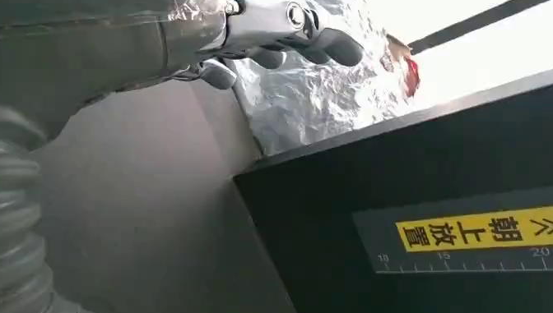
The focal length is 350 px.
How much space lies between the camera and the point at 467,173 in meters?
0.20

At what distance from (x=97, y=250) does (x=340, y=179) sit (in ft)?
0.53

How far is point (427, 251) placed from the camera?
22.9cm

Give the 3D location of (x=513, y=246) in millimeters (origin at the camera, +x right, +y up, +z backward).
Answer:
(134, -51, -198)

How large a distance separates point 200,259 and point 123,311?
0.206ft

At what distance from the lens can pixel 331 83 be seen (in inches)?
15.01

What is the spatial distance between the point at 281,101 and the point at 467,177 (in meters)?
0.20

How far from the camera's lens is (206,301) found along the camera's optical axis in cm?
25.4

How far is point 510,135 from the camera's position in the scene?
180 mm

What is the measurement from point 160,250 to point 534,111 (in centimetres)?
23.2

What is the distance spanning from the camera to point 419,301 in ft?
0.81

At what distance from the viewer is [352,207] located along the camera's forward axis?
0.25 m

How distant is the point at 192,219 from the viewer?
0.868ft

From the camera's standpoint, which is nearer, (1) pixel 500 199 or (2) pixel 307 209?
(1) pixel 500 199

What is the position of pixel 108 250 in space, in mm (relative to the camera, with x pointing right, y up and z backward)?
(-102, -57, -213)

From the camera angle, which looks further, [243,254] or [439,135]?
[243,254]

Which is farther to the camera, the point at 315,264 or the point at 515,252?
the point at 315,264

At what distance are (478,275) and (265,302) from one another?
16.3cm

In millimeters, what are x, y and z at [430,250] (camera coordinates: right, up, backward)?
(100, -61, -228)

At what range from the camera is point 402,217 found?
0.755 ft

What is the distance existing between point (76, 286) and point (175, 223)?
7.3cm
